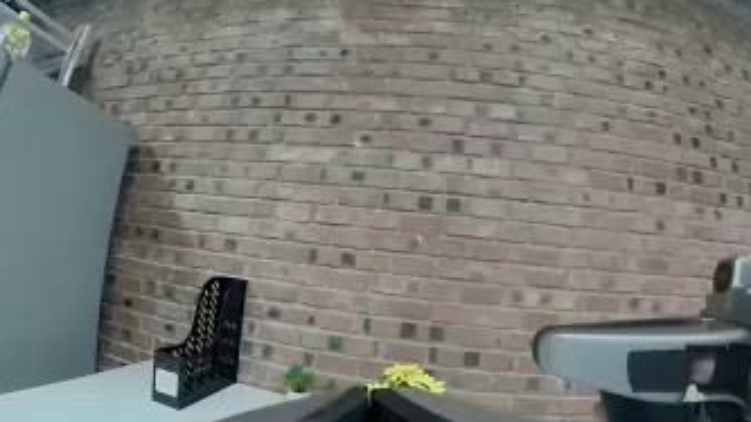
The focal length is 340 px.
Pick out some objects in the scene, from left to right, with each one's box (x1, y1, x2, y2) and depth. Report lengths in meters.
green potted plant: [282, 363, 313, 397], 0.830 m
yellow flower: [368, 363, 447, 393], 0.741 m

